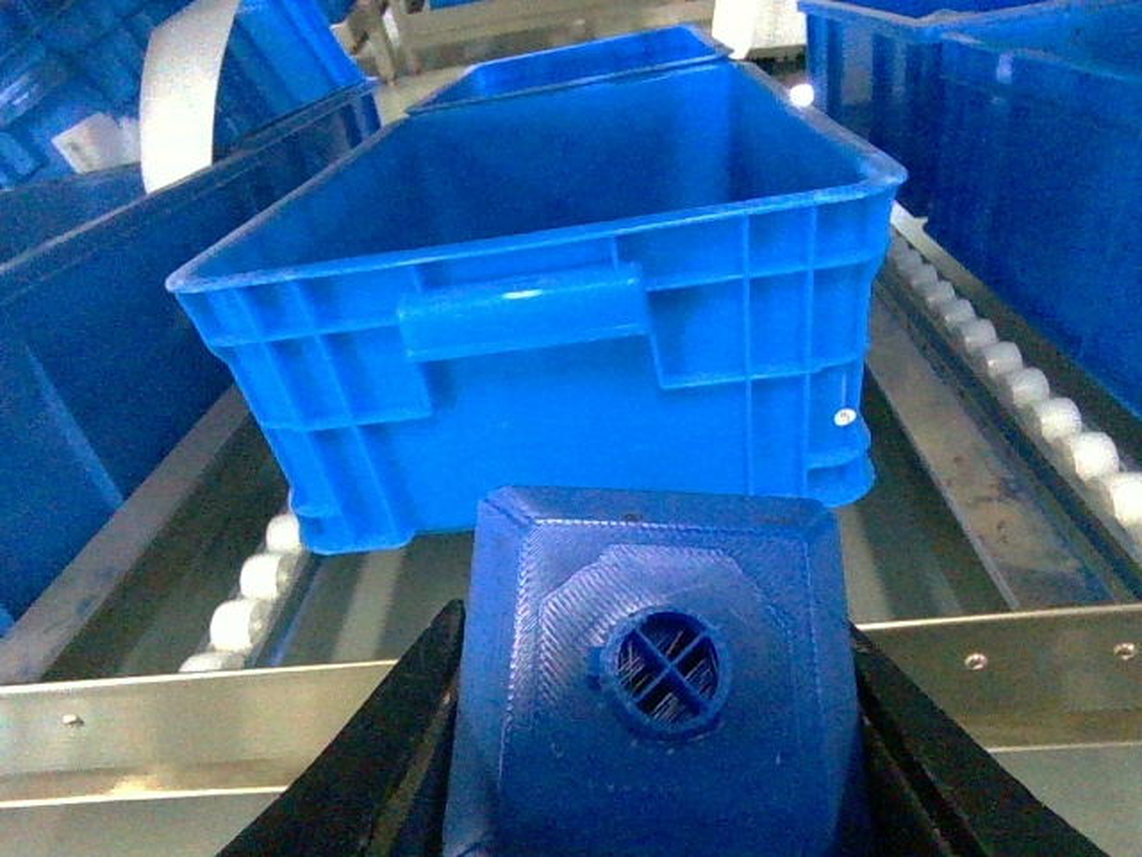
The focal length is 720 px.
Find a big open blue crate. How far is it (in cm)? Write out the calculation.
Position in the image: (537, 268)
Edge pixels: (191, 321), (884, 255)
Apparent span = √((884 − 191)² + (321 − 255)²) = 696 px
Actual span ≈ 29.5 cm
Depth = focal length × actual span / apparent span = 720 × 29.5 / 696 = 30.5 cm
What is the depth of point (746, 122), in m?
0.553
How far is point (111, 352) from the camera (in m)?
0.461
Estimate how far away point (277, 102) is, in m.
0.771
